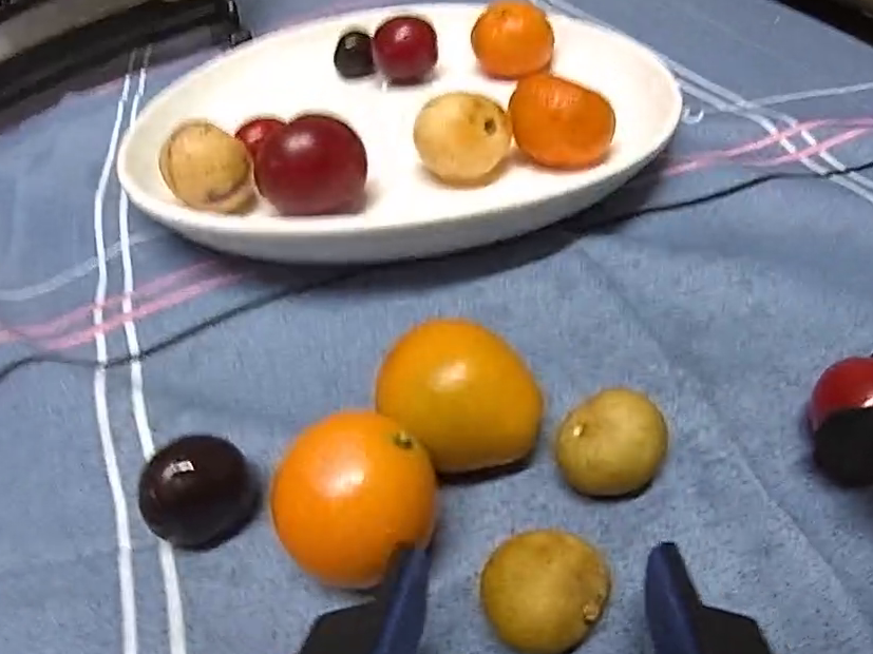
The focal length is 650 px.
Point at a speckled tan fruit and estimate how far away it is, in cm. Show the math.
Pixel: (542, 581)
Opposite edges: (487, 564), (599, 620)
Apparent span = sqrt((599 - 487)^2 + (620 - 564)^2) = 125 px
Actual span: about 2.6 cm
Depth = focal length * actual span / apparent span = 650 * 2.6 / 125 = 13.5 cm
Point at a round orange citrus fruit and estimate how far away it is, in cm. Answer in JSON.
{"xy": [354, 491], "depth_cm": 12.5}
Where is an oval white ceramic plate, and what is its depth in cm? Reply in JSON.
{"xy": [283, 72], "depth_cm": 32.0}
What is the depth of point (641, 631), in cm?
13.7
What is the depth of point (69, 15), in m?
0.736
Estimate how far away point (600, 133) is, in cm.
24.3
